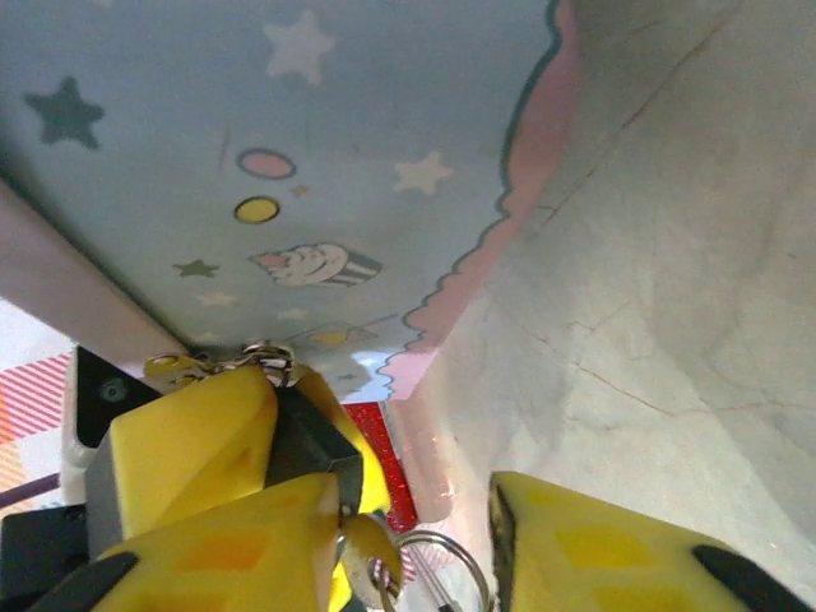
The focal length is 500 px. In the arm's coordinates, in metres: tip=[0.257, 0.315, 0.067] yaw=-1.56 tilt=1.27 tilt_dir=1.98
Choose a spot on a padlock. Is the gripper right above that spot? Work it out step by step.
Padlock: pixel (305, 439)
Where the gripper would land: (655, 410)
Offset right in the picture ~ -0.017 m
Offset up in the picture ~ 0.003 m
Picture right, in the arm's axes = (cos(yaw), sin(yaw)) = (cos(-1.56), sin(-1.56)) = (0.011, -1.000)
Picture up, in the arm's axes = (-sin(yaw), cos(yaw)) = (1.000, 0.011)
Move = offset right * picture right + offset up * picture up = -0.017 * (0.011, -1.000) + 0.003 * (1.000, 0.011) = (0.003, 0.017) m
New position = tip + move = (0.257, 0.315) + (0.003, 0.017) = (0.260, 0.332) m
Distance to move = sqrt(0.003**2 + 0.017**2) = 0.017 m
Lined up (within 0.02 m)? 0.017 < 0.02, so yes
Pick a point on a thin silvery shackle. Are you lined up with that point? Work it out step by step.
Thin silvery shackle: pixel (263, 358)
Where the gripper would land: (655, 410)
Offset right in the picture ~ -0.044 m
Offset up in the picture ~ -0.004 m
Picture right, in the arm's axes = (cos(yaw), sin(yaw)) = (cos(-1.56), sin(-1.56)) = (0.011, -1.000)
Picture up, in the arm's axes = (-sin(yaw), cos(yaw)) = (1.000, 0.011)
Move = offset right * picture right + offset up * picture up = -0.044 * (0.011, -1.000) + (-0.004) * (1.000, 0.011) = (-0.004, 0.044) m
New position = tip + move = (0.257, 0.315) + (-0.004, 0.044) = (0.253, 0.359) m
Distance to move = sqrt((-0.004)**2 + 0.044**2) = 0.044 m
Lined up (within 0.02 m)? 0.044 >= 0.02, so no
